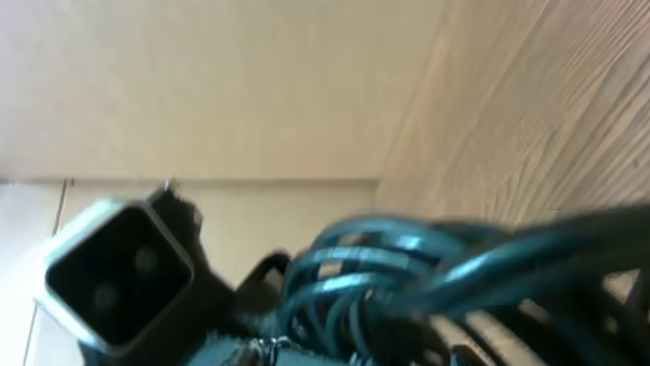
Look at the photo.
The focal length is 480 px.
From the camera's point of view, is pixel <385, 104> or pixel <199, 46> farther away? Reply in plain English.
Pixel <385, 104>, it's more distant.

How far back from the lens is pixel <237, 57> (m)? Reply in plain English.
Its depth is about 0.644 m.

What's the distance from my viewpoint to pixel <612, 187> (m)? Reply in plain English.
0.305 m.

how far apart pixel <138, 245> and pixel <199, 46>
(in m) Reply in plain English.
Best guess: 0.492 m.

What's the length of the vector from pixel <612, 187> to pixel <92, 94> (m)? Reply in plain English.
roughly 0.652 m

